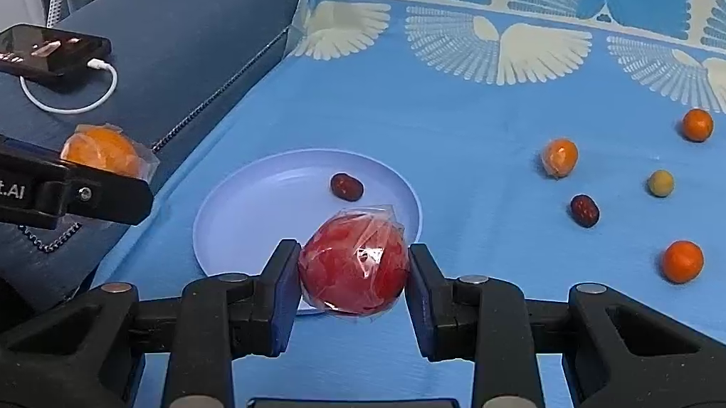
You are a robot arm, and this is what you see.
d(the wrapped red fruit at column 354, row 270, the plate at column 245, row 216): 38 centimeters.
